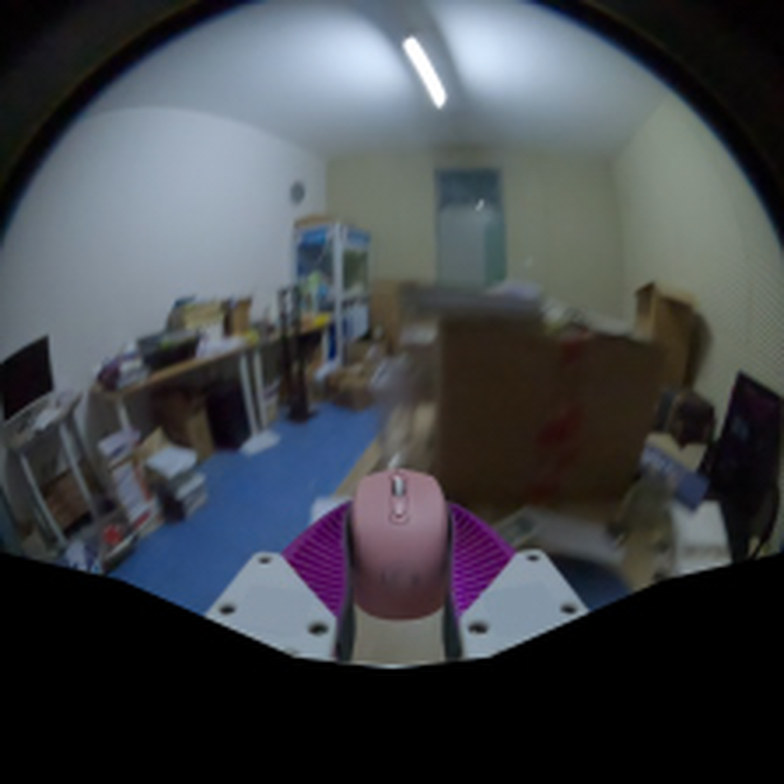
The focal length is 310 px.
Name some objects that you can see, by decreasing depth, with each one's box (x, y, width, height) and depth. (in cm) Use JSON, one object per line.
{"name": "large cardboard box", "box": [371, 280, 45, 74], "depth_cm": 330.0}
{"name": "door", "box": [438, 172, 70, 115], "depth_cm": 312.8}
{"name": "white shelving unit", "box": [294, 220, 77, 148], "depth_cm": 312.1}
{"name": "black stand", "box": [280, 287, 35, 137], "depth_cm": 270.1}
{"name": "large cardboard box", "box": [326, 364, 48, 46], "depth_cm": 269.5}
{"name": "wooden desk", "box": [91, 343, 175, 91], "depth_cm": 226.3}
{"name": "stack of books", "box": [147, 448, 59, 74], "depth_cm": 129.3}
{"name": "large cardboard box", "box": [434, 318, 228, 193], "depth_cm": 43.4}

